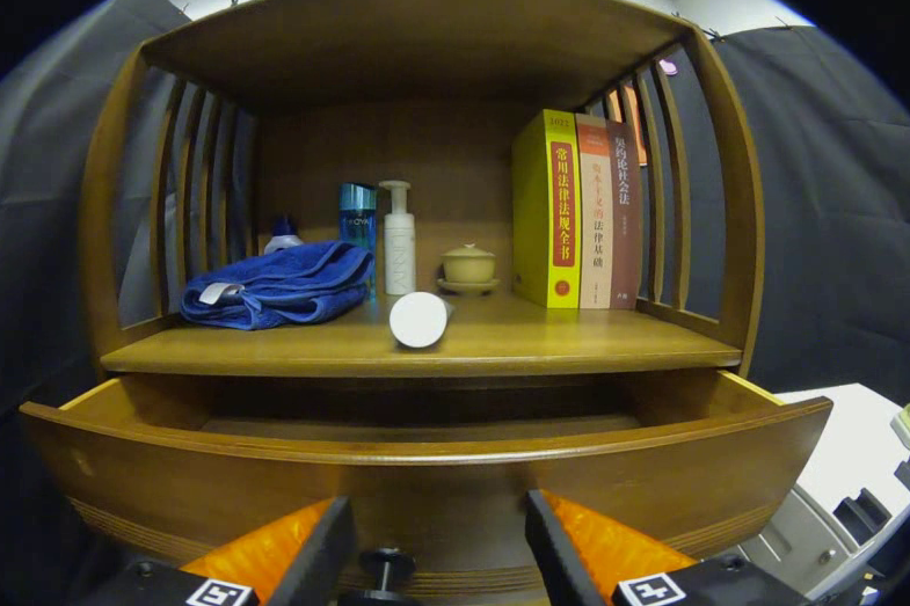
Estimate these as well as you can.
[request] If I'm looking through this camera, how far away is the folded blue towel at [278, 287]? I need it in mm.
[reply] 307 millimetres
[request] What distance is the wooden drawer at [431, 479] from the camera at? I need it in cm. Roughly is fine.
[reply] 14 centimetres
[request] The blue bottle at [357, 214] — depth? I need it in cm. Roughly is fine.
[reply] 46 centimetres
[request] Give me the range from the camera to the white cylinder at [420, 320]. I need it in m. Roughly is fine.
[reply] 0.23 metres
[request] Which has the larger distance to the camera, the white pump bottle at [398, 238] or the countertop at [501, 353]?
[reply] the white pump bottle
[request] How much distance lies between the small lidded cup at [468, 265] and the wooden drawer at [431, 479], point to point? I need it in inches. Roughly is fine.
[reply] 15 inches
